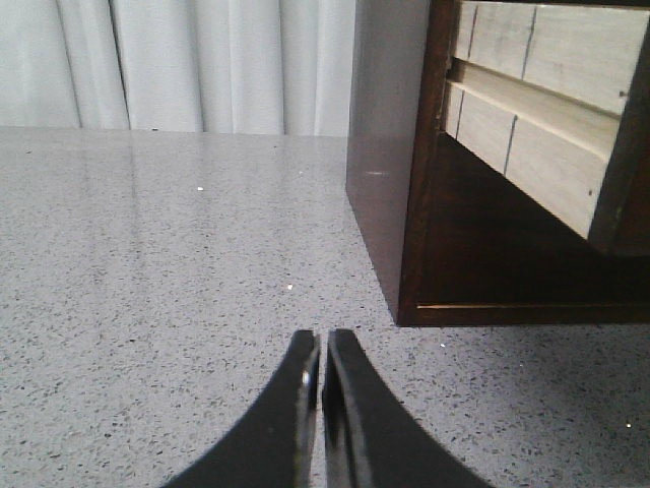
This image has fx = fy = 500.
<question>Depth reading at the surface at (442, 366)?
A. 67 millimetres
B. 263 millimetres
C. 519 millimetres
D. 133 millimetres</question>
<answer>B. 263 millimetres</answer>
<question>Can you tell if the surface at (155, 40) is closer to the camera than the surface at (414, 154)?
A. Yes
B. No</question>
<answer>B. No</answer>
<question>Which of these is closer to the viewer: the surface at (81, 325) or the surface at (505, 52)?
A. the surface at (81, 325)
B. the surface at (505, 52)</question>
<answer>B. the surface at (505, 52)</answer>
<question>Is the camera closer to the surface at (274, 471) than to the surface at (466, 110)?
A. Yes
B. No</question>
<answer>A. Yes</answer>
